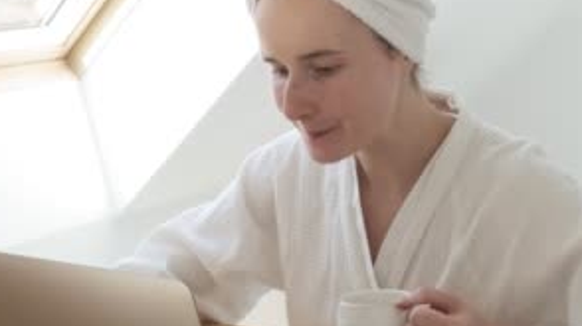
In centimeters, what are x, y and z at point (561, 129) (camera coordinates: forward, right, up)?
(433, 87, 11)

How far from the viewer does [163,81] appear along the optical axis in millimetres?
3245

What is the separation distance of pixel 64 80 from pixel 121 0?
25 cm

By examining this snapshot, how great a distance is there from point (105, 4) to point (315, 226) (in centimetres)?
169

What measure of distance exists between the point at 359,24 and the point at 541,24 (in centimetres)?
290

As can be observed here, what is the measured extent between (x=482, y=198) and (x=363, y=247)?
16 centimetres

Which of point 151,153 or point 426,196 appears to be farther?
point 151,153

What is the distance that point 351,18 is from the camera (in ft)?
4.91

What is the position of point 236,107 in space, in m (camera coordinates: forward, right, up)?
(3.35, -0.14, 0.14)

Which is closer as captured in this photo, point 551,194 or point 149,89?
point 551,194

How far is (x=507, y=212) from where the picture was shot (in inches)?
59.4

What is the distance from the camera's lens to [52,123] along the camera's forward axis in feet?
10.5

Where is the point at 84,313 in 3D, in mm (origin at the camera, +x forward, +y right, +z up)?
(1122, -177, -129)

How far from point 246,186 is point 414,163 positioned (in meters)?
0.27

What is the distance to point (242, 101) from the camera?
334cm

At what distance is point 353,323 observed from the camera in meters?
1.36

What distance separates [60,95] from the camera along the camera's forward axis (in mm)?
3236

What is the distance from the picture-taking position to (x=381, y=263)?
1591 mm

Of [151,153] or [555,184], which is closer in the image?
[555,184]

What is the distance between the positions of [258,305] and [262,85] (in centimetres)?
154

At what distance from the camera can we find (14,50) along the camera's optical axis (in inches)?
124
